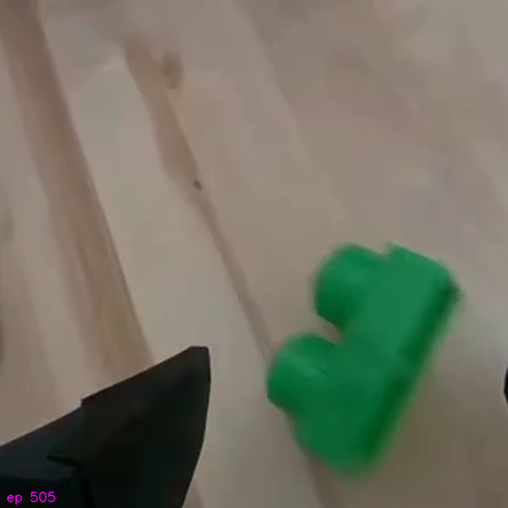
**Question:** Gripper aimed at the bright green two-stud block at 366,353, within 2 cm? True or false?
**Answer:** true

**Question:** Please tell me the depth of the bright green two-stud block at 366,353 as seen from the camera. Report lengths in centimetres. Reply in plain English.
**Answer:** The range from the camera to the bright green two-stud block at 366,353 is 13.2 cm.

